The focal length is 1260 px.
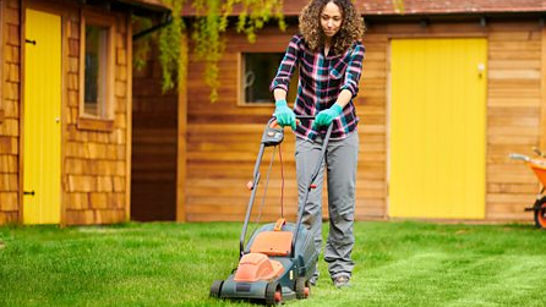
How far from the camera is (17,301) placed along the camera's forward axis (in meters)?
6.56

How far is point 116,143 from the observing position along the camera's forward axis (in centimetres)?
1500

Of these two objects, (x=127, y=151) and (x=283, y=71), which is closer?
(x=283, y=71)

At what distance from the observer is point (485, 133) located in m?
15.8

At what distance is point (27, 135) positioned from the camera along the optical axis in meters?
13.3

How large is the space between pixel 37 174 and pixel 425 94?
521 cm

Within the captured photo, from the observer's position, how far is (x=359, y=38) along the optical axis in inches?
295

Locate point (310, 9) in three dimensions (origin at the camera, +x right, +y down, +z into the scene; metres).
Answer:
(0.22, -0.85, 7.38)

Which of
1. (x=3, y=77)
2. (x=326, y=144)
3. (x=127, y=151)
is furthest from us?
(x=127, y=151)

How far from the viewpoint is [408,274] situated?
838 cm

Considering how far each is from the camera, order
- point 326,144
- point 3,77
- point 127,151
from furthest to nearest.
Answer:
point 127,151 → point 3,77 → point 326,144

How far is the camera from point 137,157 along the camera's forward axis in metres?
17.9

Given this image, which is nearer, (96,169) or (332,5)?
(332,5)

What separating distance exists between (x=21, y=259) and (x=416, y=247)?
358 cm

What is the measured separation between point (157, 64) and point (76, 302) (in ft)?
38.1

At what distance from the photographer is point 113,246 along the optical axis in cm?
1003

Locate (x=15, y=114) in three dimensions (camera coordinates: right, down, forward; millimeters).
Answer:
(-2649, -403, 13045)

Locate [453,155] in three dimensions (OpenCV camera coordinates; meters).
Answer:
(2.29, 0.03, 15.92)

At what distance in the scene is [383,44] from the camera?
1618 centimetres

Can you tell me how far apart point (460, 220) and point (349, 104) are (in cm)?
857

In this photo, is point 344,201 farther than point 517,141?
No

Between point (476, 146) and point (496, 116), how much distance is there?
1.46 ft

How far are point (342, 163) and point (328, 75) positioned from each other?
0.53 m
